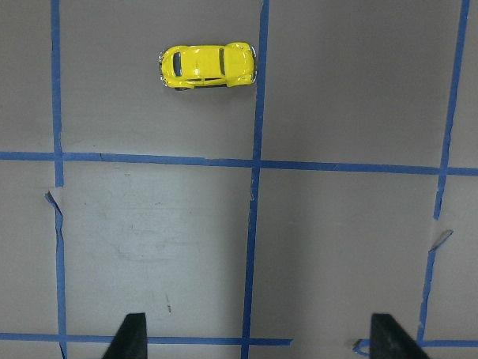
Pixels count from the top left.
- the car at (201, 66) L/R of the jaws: Left.
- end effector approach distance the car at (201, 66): 26.5 cm.
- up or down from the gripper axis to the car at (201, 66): Up.
